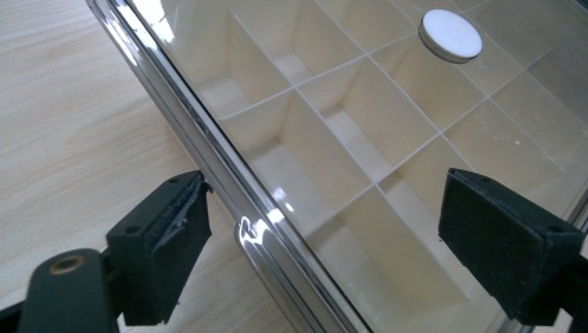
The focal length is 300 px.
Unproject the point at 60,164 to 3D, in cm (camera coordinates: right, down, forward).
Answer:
(-12.3, -0.1, 15.6)

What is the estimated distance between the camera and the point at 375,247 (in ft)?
0.541

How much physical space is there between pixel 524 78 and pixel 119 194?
27.6cm

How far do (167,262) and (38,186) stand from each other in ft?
0.421

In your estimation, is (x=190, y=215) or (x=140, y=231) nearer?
(x=140, y=231)

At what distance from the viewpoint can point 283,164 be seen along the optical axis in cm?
18.6

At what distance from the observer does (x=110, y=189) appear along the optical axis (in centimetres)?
15.7

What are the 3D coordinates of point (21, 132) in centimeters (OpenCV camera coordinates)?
(-14.5, -1.8, 15.8)

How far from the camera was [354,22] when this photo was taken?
0.790ft

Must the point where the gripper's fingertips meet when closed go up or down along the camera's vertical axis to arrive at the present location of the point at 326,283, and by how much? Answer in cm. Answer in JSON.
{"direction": "down", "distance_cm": 1.9}

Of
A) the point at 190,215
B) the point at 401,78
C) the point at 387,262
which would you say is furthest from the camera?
the point at 401,78

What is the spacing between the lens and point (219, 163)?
8.3 cm

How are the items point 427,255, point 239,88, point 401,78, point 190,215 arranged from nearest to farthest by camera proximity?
1. point 190,215
2. point 427,255
3. point 239,88
4. point 401,78

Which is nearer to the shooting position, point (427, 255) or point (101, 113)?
point (427, 255)

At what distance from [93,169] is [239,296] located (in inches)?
4.00

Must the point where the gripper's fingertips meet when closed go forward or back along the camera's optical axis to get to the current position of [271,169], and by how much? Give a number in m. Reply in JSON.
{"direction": "forward", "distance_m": 0.069}

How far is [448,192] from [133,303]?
8.9 centimetres

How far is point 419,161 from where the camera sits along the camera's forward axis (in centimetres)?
18.5

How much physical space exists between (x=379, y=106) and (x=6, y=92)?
0.215 metres

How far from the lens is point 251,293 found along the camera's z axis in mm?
153

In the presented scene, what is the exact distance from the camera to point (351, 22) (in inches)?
9.54

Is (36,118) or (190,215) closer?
(190,215)

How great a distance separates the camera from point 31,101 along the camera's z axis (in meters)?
0.166

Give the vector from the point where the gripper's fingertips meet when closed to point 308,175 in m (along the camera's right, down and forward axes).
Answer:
(-0.001, -0.002, 0.071)

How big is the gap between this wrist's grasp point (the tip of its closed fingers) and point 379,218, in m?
0.052

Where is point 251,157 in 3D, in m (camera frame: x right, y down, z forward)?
(-0.026, -0.006, 0.182)

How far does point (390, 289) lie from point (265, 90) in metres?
0.134
